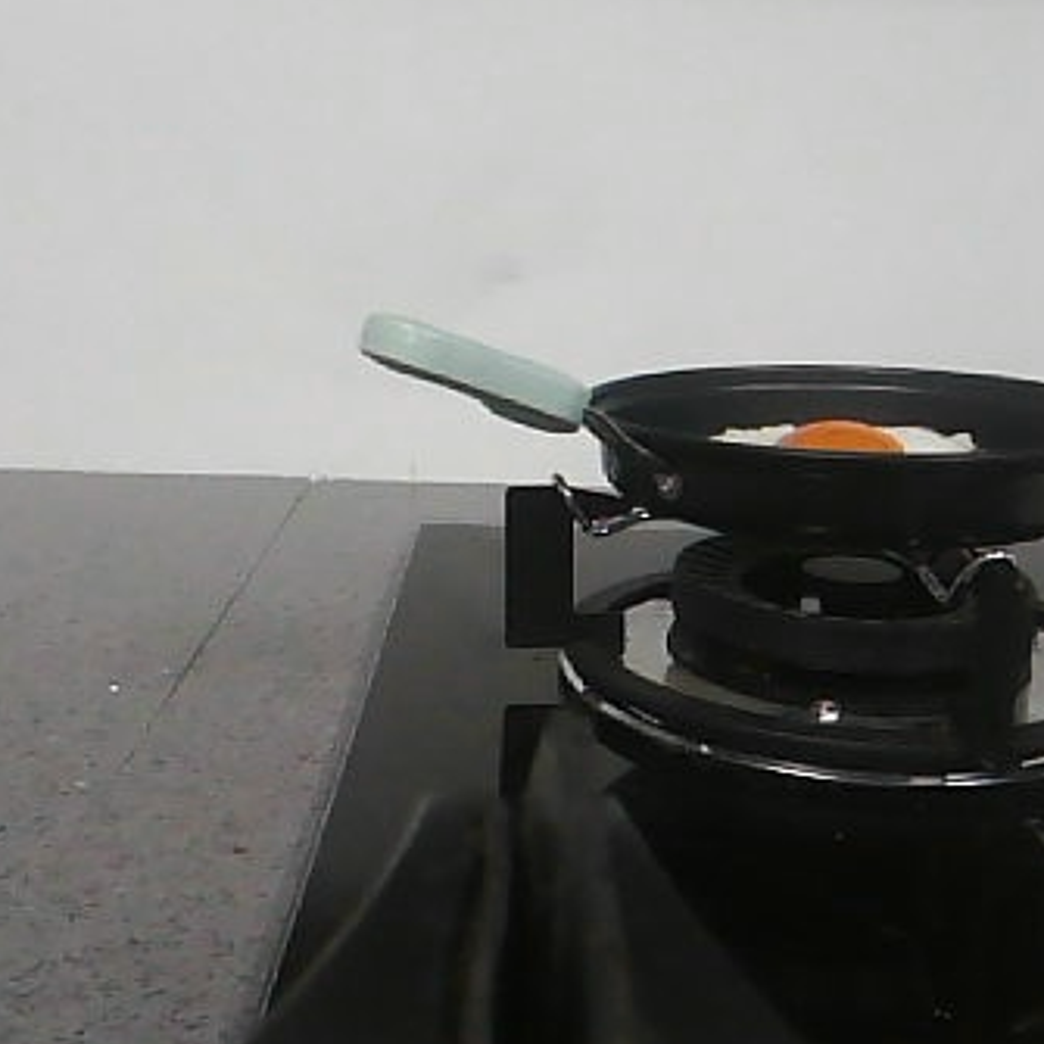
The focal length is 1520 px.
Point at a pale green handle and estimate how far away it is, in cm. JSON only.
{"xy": [528, 391], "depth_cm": 39.8}
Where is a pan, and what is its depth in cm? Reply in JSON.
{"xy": [1042, 469], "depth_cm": 39.1}
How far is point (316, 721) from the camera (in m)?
0.45
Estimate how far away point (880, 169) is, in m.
0.71
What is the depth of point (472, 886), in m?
0.10
